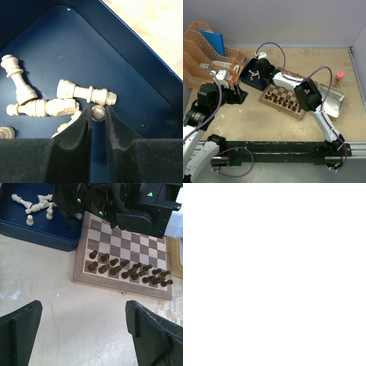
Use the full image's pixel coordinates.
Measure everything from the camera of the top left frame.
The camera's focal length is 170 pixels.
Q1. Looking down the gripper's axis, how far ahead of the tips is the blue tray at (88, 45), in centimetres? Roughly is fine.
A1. The blue tray at (88, 45) is 6 cm ahead.

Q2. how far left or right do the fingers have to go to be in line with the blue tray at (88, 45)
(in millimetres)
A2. Something like 11 mm left.

